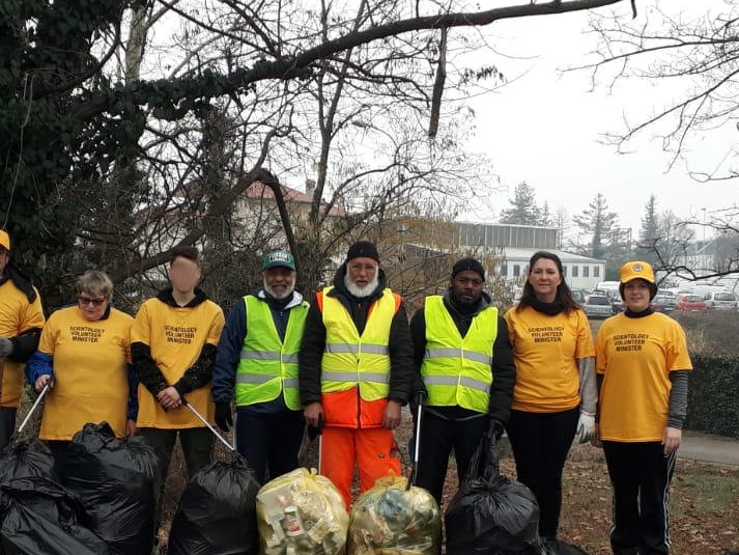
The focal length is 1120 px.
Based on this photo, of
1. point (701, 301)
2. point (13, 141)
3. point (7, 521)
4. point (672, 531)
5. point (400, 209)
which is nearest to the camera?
point (7, 521)

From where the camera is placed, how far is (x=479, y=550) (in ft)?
16.9

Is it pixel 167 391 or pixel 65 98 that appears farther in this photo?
pixel 65 98

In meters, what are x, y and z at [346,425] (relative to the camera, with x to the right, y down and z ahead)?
(-0.12, 0.76, 5.75)

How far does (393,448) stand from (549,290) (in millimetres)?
1164

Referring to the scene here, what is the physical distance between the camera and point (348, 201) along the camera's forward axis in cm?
1667

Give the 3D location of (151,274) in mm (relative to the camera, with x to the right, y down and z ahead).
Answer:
(-2254, -33, 11475)

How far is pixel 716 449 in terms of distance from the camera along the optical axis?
97.7 feet

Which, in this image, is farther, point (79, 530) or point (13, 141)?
point (13, 141)

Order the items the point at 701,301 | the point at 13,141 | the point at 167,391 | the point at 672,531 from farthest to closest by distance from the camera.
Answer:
the point at 701,301, the point at 672,531, the point at 13,141, the point at 167,391

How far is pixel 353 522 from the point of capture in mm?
5205

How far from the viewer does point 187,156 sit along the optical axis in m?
9.84

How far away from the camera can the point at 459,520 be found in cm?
522

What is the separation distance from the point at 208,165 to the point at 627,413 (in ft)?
17.1

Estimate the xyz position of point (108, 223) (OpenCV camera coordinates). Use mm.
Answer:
(-2174, -449, 9222)

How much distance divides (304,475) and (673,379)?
6.85ft

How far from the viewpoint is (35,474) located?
5061mm

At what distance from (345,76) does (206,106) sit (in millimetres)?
1233

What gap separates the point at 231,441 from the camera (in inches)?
255

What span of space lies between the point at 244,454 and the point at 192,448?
316mm

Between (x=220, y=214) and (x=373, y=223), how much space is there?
19.4ft

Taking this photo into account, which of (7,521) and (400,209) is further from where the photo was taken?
(400,209)

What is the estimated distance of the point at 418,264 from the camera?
18.7 m
